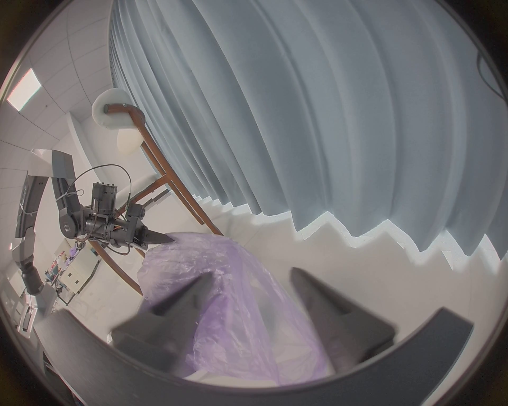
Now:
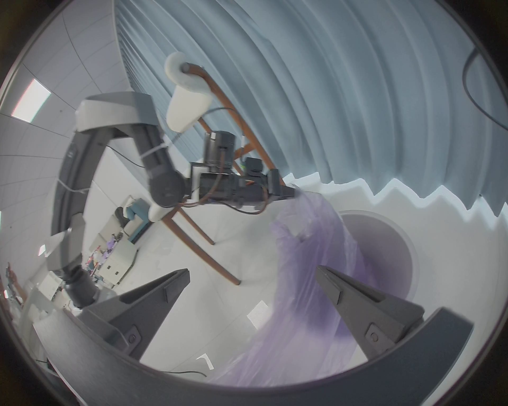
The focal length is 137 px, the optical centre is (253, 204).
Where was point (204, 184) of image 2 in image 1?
[87, 226]
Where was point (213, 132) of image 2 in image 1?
[97, 183]
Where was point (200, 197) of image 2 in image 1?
[85, 234]
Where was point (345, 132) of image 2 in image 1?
[266, 163]
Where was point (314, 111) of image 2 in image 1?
[232, 142]
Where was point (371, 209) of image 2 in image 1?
[292, 246]
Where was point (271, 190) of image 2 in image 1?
[128, 235]
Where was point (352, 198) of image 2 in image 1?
[278, 232]
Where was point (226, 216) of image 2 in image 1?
hidden
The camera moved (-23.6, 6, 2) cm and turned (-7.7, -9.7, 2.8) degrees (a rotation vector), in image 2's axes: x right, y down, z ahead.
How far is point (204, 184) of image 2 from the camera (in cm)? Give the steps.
In image 1: (87, 226)
Lens distortion: too large to triangulate
Estimated depth ≈ 21.0 cm
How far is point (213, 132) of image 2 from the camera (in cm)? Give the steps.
In image 1: (97, 183)
Lens distortion: too large to triangulate
Estimated depth ≈ 21.3 cm
